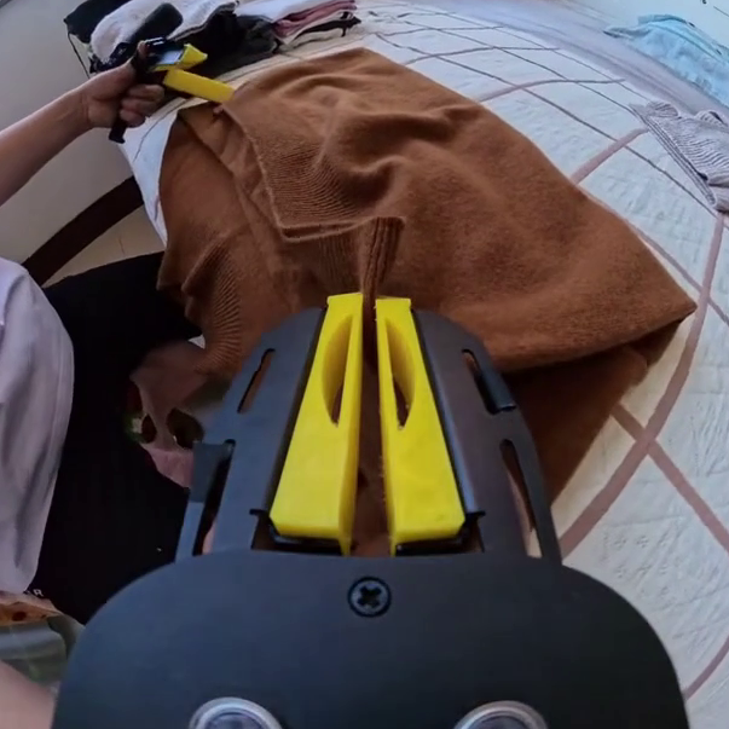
I want to know how far the spot at (173, 268) is from the camera. I need it in cm. Answer in a sentence. The range from the camera to the spot at (173, 268) is 31.3 cm.
What's the camera depth reading for the spot at (566, 507), in cm? Answer in a sentence. The image puts the spot at (566, 507) at a depth of 16.7 cm.
The spot at (427, 71) closer than the spot at (232, 232)? Yes or no? No
please estimate depth for the spot at (653, 154)
I need it in cm. Answer in a sentence. From the viewpoint of this photo, the spot at (653, 154) is 31.1 cm away.
